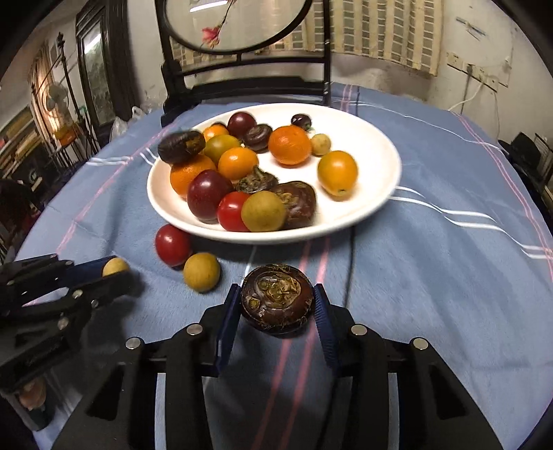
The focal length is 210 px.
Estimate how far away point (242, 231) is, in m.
0.14
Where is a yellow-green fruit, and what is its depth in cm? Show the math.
Pixel: (263, 211)
Edge pixels: (241, 211), (286, 211)
Size in the image = 286 - 241 = 45 px
Physical size ≈ 2.6 cm
Distance = focal length * physical size / size in the image = 210 * 2.6 / 45 = 12.1 cm
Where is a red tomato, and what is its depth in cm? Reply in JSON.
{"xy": [229, 210], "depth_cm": 13.5}
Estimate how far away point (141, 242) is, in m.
0.17
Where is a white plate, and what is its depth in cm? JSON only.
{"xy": [352, 135], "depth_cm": 22.8}
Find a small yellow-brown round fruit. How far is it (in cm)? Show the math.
Pixel: (202, 269)
Edge pixels: (201, 252), (201, 292)
Size in the image = 292 - 252 = 40 px
Physical size ≈ 2.6 cm
Distance = focal length * physical size / size in the image = 210 * 2.6 / 40 = 13.7 cm
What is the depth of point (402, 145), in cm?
25.2
